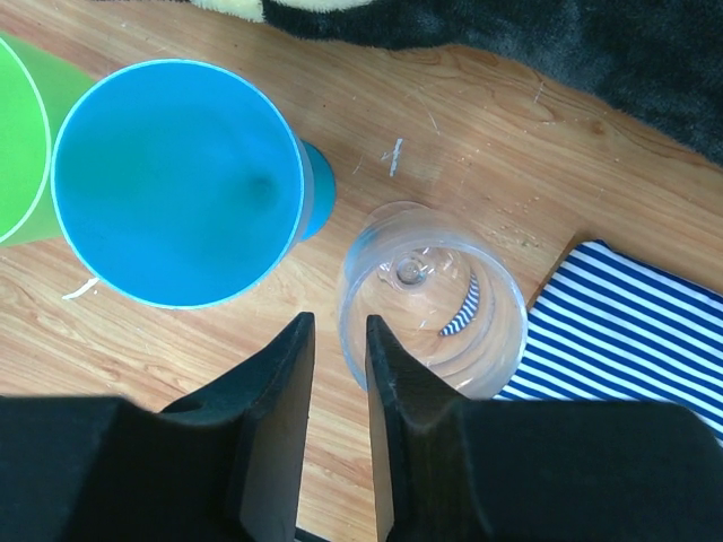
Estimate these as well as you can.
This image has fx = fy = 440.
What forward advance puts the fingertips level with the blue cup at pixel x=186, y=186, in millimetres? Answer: 80 mm.
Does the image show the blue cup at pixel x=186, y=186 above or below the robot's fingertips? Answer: Above.
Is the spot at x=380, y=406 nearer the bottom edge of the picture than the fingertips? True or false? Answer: True.
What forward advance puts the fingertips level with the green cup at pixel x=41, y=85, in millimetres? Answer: 56 mm.
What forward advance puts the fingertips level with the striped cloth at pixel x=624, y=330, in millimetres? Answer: 81 mm.
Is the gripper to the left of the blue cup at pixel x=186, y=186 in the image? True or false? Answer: False.
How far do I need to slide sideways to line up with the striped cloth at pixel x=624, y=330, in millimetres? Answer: Right by 191 mm.
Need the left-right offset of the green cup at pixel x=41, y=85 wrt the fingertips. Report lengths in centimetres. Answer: Left by 9.7 cm.
